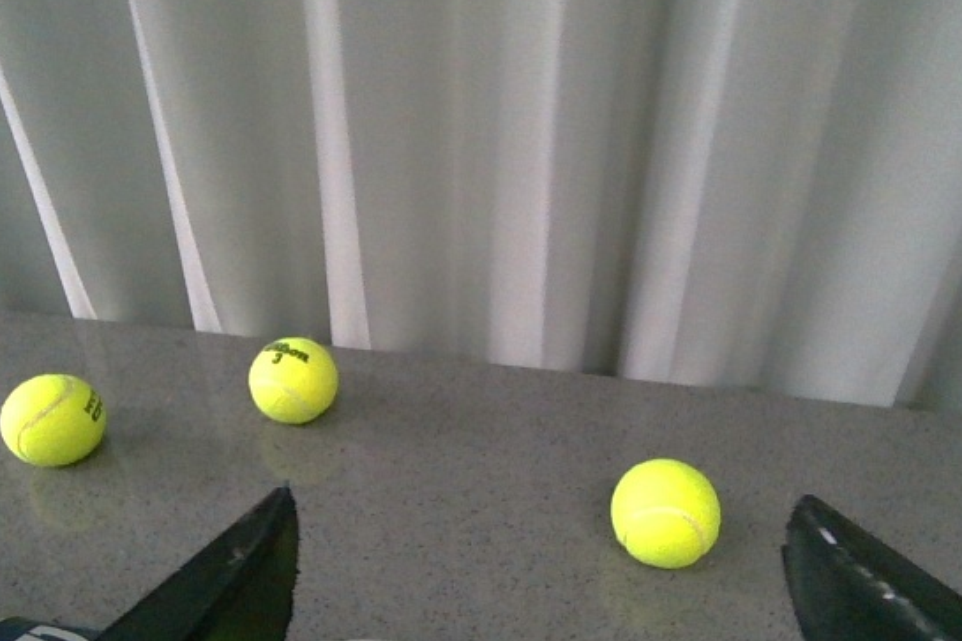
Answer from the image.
- When the ball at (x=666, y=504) is dragged toward the photo's centre, which side of it trails, right or left?
= right
- If someone blew on the ball from the side facing the middle of the photo, which way would it drift in the image, left or right?
= right
